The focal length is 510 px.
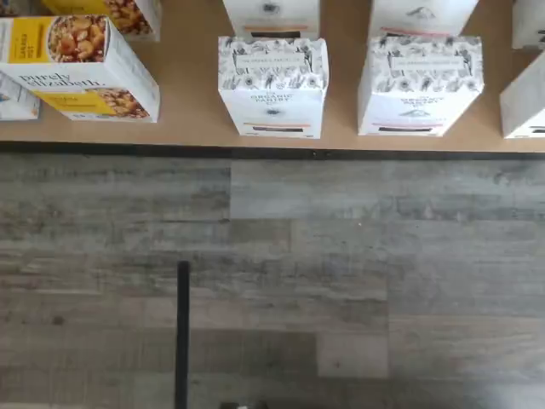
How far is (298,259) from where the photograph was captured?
79.9 centimetres

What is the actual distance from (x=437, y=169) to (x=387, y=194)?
0.286 feet

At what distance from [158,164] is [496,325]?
57.7 cm

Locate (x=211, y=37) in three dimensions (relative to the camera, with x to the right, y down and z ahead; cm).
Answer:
(-10.4, -26.7, 78.4)

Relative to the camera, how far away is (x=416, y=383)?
0.757m

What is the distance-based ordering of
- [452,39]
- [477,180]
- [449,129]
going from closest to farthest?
1. [452,39]
2. [449,129]
3. [477,180]

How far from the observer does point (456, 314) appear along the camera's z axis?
76.9 cm

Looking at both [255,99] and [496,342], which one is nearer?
[255,99]

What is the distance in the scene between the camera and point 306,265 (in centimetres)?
79.6

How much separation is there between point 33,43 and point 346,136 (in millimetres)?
418

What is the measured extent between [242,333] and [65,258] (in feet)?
1.010

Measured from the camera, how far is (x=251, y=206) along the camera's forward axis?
2.678 feet

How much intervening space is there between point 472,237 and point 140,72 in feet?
1.762

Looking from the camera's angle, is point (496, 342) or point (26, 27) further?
point (496, 342)

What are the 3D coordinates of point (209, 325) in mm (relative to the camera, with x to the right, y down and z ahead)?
(-108, 172, 793)

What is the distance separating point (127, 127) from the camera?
30.27 inches

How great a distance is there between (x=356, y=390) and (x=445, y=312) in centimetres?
17.7

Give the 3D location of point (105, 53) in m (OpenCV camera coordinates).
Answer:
(-0.194, -0.178, 0.574)

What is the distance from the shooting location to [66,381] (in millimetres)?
796

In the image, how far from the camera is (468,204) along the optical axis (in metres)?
0.794

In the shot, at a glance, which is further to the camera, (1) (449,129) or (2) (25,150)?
(2) (25,150)

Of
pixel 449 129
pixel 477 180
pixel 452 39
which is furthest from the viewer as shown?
pixel 477 180

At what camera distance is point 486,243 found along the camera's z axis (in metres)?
0.783
